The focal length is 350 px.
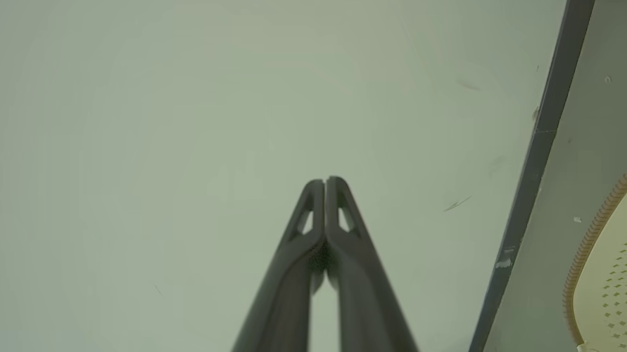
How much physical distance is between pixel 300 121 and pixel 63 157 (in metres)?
0.382

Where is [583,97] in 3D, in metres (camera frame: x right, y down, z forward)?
(0.426, -0.125, 0.549)

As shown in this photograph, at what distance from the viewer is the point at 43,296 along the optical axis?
0.713 meters

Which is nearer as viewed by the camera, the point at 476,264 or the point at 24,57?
the point at 24,57

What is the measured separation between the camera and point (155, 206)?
2.048ft

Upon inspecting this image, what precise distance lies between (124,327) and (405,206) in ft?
2.287

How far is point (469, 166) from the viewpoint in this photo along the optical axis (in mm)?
650

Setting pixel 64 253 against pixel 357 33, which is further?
pixel 64 253

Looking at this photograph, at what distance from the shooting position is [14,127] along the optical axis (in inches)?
19.92

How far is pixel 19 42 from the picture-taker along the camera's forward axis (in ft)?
1.443

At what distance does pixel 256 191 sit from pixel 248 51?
0.249 meters

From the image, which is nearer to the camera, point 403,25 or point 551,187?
point 403,25

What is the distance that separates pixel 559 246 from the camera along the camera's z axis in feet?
2.146

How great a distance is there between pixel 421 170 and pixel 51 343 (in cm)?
93.2

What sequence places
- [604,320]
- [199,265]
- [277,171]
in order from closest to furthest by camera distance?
[604,320] → [277,171] → [199,265]

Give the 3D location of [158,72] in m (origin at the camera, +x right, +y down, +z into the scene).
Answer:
(-0.218, -0.146, 0.488)

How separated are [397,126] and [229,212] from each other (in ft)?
1.112

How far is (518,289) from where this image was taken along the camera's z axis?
0.806m

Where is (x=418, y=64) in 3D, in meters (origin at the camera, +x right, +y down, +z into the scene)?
(0.157, -0.168, 0.526)

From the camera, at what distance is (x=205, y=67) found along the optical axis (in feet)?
1.615

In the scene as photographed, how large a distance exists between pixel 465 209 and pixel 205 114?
20.83 inches

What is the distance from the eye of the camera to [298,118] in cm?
55.4

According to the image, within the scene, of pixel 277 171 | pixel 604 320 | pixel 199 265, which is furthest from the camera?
pixel 199 265
